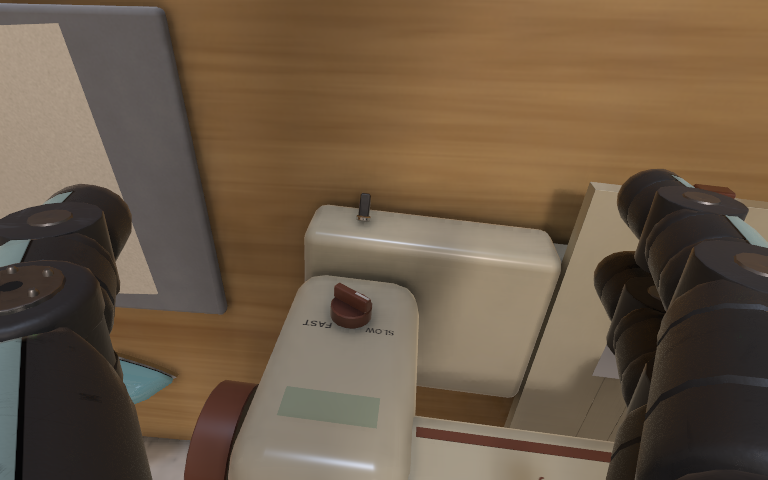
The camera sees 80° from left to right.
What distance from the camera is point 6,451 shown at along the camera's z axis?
5.6cm

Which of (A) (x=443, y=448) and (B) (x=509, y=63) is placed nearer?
(A) (x=443, y=448)

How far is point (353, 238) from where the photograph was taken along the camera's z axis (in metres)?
0.397

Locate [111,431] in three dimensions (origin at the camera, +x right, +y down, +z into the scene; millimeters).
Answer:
(-39, 27, 65)

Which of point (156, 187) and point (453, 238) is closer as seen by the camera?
point (453, 238)

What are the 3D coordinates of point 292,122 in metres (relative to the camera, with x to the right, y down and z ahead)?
(-0.084, -0.107, 0.415)

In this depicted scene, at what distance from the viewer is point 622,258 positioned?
15.7cm

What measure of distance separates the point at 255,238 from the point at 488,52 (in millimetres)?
292

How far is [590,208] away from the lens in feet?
1.173

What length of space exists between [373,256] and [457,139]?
13.0cm

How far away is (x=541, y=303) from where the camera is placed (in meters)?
0.410

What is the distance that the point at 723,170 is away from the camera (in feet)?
1.321

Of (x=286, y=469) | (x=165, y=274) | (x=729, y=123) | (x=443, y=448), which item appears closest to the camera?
(x=286, y=469)

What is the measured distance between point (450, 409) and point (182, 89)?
0.486m

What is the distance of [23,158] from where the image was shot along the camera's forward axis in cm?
44.2

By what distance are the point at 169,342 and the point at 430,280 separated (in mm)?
372

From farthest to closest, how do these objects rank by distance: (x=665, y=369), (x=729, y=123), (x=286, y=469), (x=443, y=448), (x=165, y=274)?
1. (x=165, y=274)
2. (x=729, y=123)
3. (x=443, y=448)
4. (x=286, y=469)
5. (x=665, y=369)

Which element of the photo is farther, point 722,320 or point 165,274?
point 165,274

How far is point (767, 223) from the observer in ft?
1.150

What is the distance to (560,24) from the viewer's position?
0.355 meters

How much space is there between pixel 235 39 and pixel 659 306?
0.375 meters

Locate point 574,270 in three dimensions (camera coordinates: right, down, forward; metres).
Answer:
(0.163, 0.026, 0.388)

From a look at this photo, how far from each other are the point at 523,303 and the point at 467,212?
0.334ft
